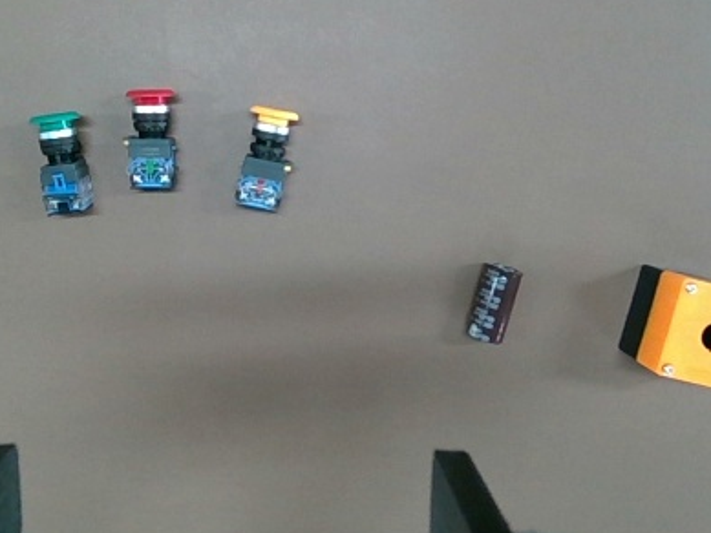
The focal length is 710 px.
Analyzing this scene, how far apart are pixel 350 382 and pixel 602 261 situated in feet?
0.764

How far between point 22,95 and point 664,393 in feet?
1.942

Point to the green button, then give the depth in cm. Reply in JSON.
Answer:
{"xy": [61, 163], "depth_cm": 52.3}

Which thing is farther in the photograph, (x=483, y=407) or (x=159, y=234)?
(x=483, y=407)

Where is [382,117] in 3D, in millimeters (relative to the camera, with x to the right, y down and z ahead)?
(22, -121, 571)

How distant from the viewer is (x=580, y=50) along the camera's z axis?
577mm

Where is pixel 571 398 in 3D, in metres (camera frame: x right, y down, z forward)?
(0.181, 0.111, 0.633)

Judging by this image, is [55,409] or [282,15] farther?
[55,409]

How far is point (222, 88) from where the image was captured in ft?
1.816

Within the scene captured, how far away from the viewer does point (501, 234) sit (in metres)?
0.600

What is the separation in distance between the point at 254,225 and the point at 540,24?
0.280 metres

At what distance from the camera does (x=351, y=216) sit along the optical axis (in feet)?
1.916

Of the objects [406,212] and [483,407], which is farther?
[483,407]

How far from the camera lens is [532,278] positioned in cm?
60.9

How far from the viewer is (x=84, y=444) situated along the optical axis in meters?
0.598

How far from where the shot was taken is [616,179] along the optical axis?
60.0 cm

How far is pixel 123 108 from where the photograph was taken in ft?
1.800

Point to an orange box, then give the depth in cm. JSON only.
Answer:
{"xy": [700, 327], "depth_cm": 56.6}

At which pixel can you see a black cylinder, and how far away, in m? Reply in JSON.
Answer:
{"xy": [494, 302], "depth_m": 0.582}

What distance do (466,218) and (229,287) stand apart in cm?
20.4
